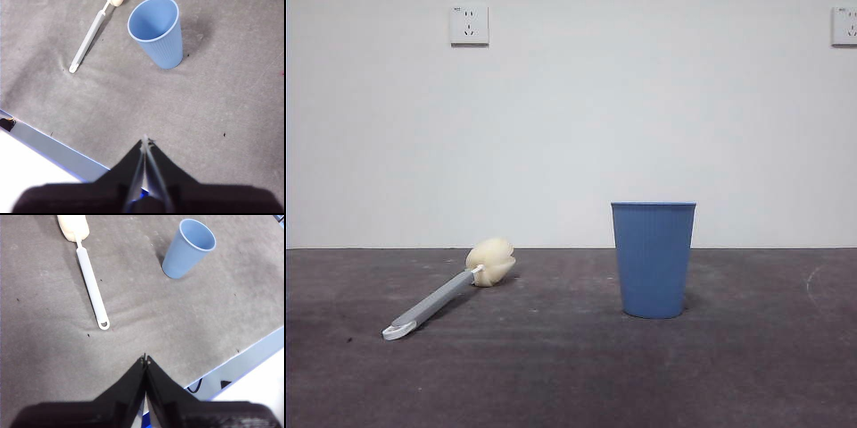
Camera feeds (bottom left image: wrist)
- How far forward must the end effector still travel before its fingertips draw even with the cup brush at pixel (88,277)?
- Close to 259 millimeters.
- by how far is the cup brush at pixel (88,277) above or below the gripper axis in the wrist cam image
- Nudge it 18 millimeters up.
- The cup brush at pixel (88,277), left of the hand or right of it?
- The cup brush at pixel (88,277)? left.
